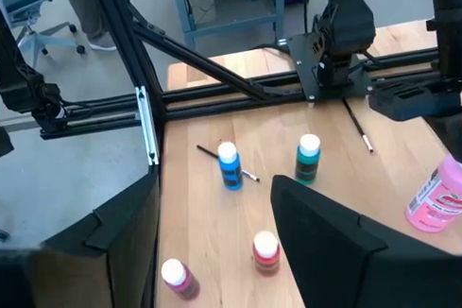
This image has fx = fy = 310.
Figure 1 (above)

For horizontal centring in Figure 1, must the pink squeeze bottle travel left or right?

left

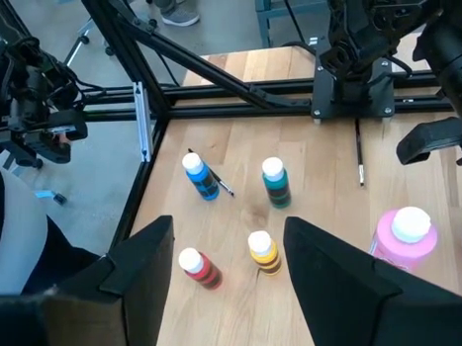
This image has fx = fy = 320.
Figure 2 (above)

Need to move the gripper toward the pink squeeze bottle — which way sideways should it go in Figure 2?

right

